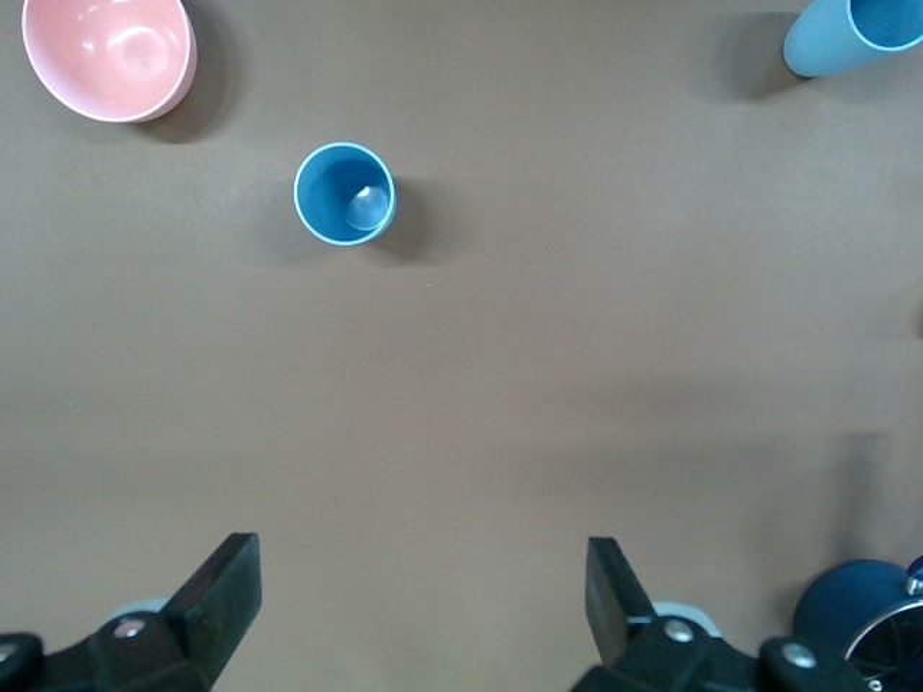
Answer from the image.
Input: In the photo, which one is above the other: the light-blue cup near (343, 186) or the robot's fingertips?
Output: the light-blue cup near (343, 186)
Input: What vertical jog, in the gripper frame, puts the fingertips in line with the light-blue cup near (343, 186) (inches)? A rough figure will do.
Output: up 7 in
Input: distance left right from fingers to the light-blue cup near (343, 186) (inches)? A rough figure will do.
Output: left 4 in
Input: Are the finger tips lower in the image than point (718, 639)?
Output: no
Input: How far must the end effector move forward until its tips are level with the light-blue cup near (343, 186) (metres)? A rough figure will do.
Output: approx. 0.38 m
